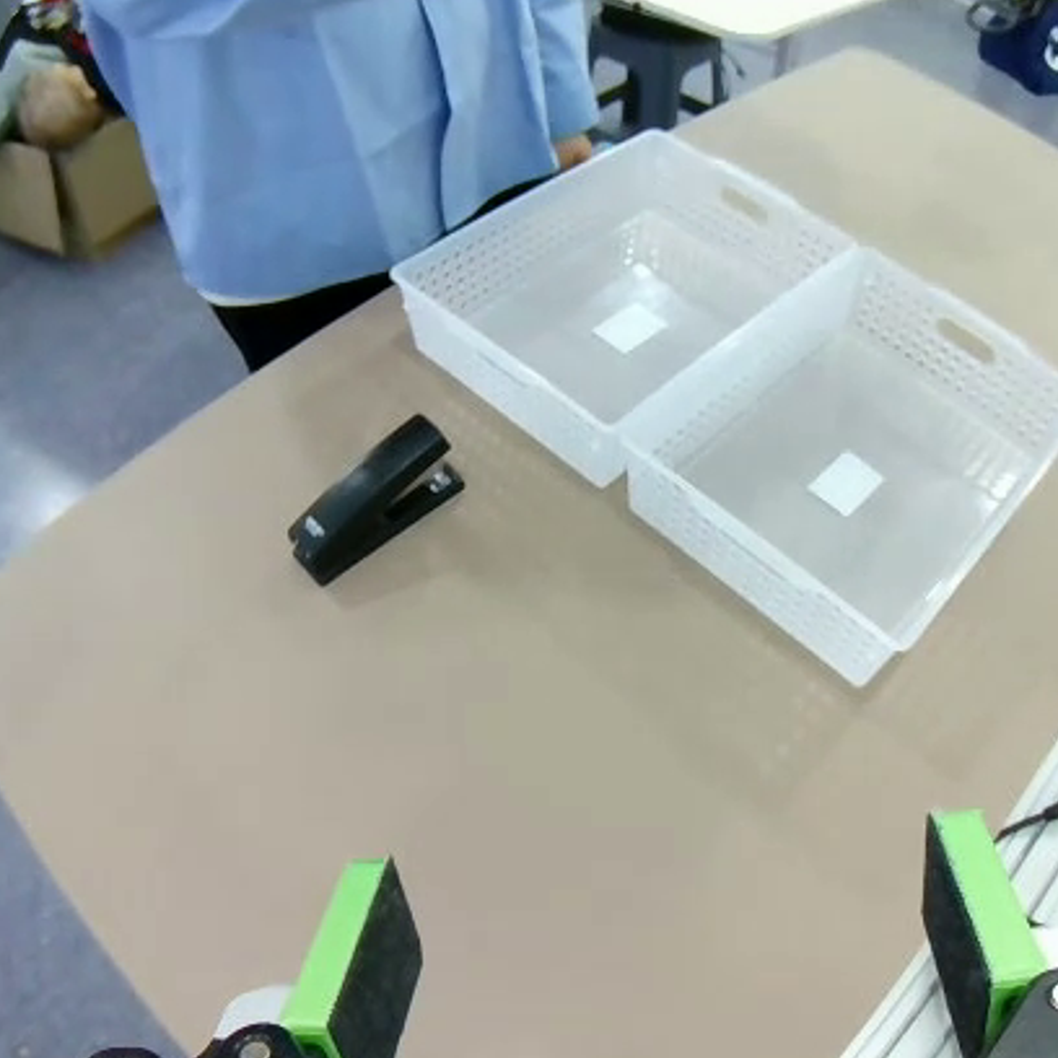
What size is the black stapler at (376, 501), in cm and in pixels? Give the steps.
Real span: about 11.5 cm
Endpoints: (302, 561), (448, 445)
Span in the image = sqrt((448 - 302)^2 + (561 - 445)^2) = 186 px
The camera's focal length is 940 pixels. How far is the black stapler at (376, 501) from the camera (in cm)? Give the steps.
Depth = focal length * real span / span in the image = 940 * 11.5 / 186 = 58.1 cm
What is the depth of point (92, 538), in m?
0.58
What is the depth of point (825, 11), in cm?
108.9
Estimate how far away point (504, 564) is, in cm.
59.5
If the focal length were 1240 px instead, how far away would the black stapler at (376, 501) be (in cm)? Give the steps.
Depth = focal length * real span / span in the image = 1240 * 11.5 / 186 = 76.7 cm
